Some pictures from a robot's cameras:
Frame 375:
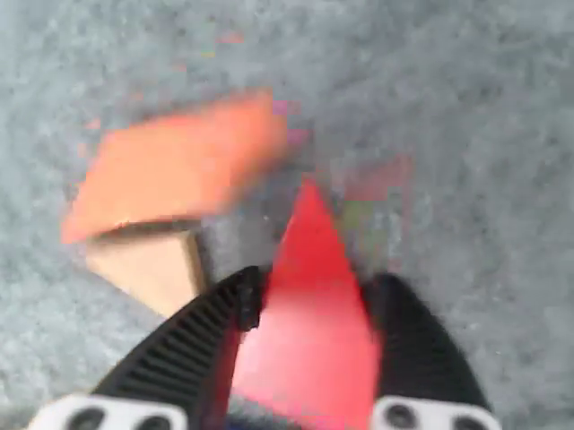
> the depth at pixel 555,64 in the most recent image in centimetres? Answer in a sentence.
It's roughly 9.4 centimeters from the lens.
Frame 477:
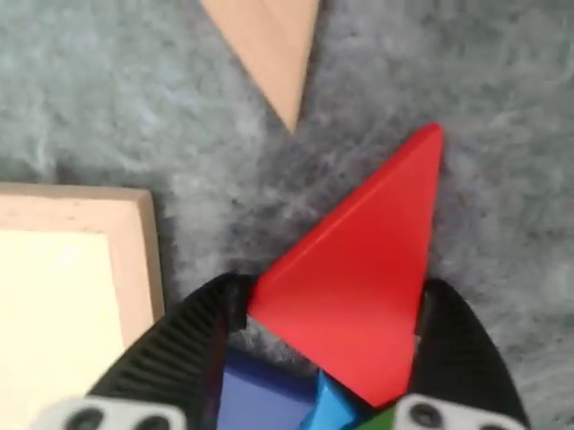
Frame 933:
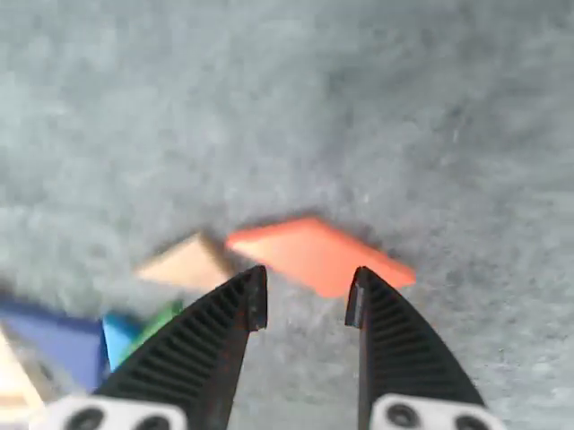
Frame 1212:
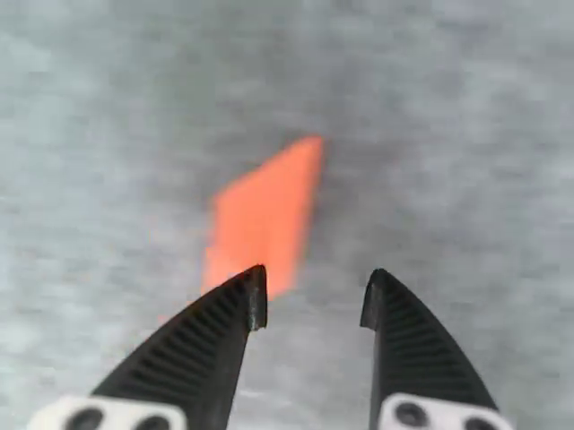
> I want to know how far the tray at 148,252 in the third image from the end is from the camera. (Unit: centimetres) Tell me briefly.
About 10.7 centimeters.
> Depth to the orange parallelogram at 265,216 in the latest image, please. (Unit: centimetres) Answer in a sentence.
It's roughly 13.0 centimeters from the lens.
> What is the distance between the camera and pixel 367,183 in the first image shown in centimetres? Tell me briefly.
Roughly 10.7 centimeters.
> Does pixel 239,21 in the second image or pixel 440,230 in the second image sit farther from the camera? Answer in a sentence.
The farther one is pixel 440,230 in the second image.
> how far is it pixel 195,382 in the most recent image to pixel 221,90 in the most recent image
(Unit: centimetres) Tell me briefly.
7.8 centimeters or so.
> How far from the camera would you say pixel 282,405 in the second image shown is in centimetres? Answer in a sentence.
Pixel 282,405 in the second image shown sits about 12.5 centimeters away.
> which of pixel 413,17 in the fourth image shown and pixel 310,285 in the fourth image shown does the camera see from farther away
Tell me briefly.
Farther: pixel 310,285 in the fourth image shown
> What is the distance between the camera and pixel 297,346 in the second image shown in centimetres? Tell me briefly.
Roughly 11.7 centimeters.
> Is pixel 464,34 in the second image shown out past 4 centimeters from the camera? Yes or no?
yes
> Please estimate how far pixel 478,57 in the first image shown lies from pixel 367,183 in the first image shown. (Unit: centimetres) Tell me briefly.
About 3.9 centimeters.
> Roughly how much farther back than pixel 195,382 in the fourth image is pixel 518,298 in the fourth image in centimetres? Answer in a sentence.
The gap is 3.8 centimeters.
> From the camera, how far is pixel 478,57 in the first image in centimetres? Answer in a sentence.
I'd estimate 9.6 centimeters.
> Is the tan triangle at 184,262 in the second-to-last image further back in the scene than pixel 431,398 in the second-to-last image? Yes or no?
yes
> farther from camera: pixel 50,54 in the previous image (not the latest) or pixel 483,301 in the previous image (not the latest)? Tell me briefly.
Looks like pixel 483,301 in the previous image (not the latest).
